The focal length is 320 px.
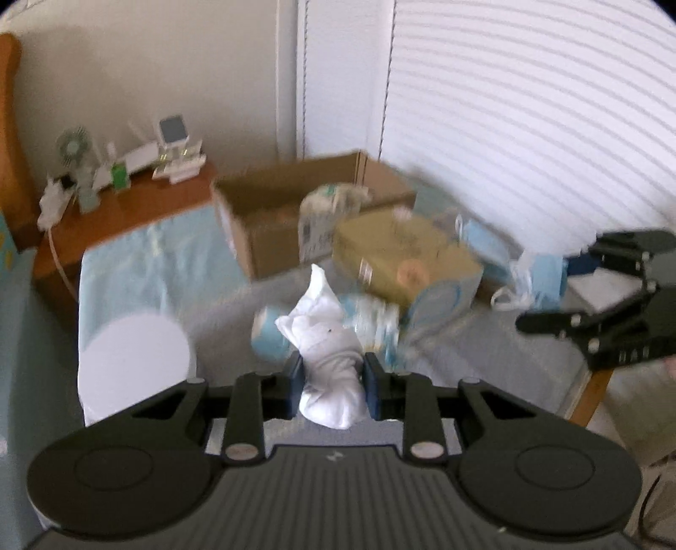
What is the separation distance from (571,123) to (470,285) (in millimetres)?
269

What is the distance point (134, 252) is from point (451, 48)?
57.2 cm

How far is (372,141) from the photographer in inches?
24.94

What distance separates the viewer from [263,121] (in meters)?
0.939

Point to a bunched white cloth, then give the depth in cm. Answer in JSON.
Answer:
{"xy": [328, 351], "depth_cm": 13.9}

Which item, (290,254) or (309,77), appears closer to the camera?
(290,254)

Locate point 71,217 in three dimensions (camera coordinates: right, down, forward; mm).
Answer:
(-640, -162, 553)

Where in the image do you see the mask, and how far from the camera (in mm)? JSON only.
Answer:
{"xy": [545, 275], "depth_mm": 184}

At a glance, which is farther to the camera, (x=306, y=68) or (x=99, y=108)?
(x=306, y=68)

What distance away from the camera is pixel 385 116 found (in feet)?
1.893

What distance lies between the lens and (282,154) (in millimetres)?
1049

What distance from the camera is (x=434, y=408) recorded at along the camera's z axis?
77 millimetres

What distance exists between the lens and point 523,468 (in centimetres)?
4.7

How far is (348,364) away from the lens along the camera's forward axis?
136mm

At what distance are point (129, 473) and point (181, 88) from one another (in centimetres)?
99.9

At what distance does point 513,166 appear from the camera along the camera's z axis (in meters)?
0.386

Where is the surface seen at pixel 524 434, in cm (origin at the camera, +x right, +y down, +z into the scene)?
(4.5, 3.6, 5.9)

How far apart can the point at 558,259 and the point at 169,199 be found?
67.6 centimetres

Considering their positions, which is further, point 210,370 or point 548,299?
point 210,370
